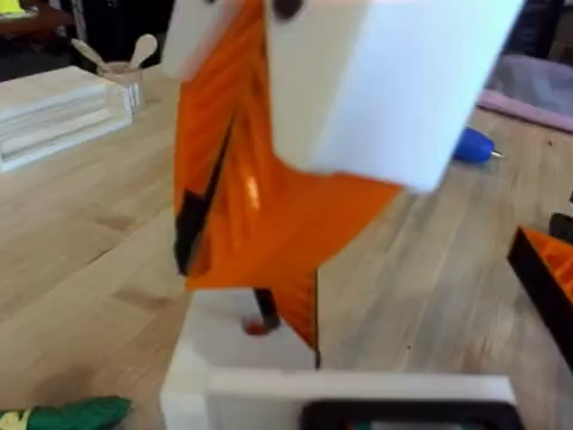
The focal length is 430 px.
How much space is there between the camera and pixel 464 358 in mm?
346

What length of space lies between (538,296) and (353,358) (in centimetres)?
24.2

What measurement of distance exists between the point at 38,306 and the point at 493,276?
416 millimetres

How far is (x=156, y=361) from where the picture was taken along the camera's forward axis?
12.86 inches

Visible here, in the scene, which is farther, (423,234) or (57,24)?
(57,24)

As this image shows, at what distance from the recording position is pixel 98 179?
51.5cm

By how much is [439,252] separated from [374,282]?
0.094 meters

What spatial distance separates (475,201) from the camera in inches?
21.51

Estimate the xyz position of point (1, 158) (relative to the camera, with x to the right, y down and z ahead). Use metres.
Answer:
(-0.320, -0.064, 0.511)

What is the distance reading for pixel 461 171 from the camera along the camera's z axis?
606 millimetres

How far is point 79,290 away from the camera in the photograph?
378 mm

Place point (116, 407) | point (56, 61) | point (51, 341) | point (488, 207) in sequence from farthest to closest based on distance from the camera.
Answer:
point (56, 61), point (488, 207), point (51, 341), point (116, 407)

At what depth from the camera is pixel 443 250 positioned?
18.07 inches

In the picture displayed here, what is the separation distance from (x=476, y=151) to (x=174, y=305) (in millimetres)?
467

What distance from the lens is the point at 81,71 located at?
2.101 ft

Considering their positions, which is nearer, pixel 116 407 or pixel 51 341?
pixel 116 407

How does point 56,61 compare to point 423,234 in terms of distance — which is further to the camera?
point 56,61

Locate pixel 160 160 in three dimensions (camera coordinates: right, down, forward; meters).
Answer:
(-0.158, -0.069, 0.561)

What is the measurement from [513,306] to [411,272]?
99 millimetres

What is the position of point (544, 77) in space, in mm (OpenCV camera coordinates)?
(456, -243, 744)

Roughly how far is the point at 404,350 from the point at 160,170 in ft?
1.170

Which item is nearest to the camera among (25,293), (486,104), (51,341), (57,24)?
(51,341)

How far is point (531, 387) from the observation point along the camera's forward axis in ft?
1.076
